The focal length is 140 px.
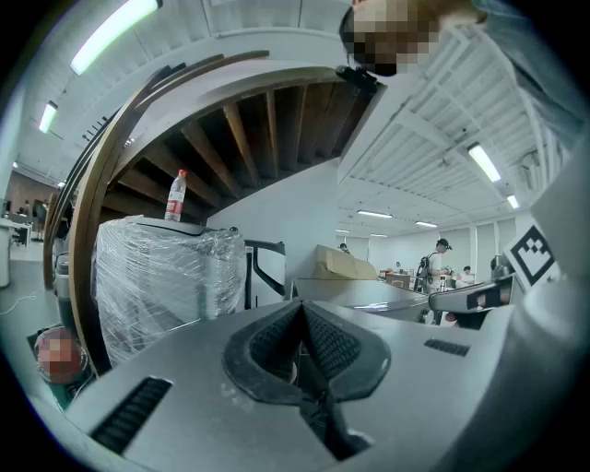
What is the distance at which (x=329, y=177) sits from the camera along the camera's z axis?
74.28 inches

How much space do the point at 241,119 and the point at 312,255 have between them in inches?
63.03

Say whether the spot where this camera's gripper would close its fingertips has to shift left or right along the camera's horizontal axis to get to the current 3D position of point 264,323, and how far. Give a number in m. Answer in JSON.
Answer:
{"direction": "left", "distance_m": 0.028}

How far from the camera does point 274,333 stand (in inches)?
2.97

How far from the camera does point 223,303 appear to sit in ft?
1.46

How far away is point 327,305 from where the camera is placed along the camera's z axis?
0.10 meters

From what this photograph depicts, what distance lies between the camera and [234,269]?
0.53m

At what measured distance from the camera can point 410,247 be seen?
501.9 centimetres

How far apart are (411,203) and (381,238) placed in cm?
239.9

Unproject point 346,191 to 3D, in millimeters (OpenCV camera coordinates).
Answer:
(1153, -1040, 3152)

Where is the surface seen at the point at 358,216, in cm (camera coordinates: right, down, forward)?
(193.1, -59.5, 424.0)

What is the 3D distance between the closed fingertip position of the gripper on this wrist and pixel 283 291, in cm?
123.9

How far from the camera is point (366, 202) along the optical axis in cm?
359.3

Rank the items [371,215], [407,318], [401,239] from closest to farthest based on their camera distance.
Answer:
[407,318] → [371,215] → [401,239]

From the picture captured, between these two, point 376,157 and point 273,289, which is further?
point 376,157

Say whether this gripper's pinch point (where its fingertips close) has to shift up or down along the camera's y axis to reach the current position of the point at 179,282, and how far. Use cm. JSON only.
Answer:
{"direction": "down", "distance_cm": 9.2}

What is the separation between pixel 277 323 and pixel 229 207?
1.83 metres

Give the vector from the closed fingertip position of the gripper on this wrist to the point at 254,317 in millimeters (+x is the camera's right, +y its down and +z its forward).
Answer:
(-35, 0, -31)

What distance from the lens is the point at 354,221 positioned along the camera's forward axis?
4576 millimetres

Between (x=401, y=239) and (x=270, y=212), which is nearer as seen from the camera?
(x=270, y=212)

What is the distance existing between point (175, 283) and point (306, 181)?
1.79 m

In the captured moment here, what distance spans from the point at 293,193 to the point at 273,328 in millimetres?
1807

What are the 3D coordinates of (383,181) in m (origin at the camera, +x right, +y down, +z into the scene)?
(1.782, -1.124, 2.550)

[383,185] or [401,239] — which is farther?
[401,239]

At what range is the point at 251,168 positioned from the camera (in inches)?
51.64

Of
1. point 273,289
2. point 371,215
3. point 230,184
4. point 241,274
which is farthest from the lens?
point 371,215

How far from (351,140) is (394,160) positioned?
101.9 centimetres
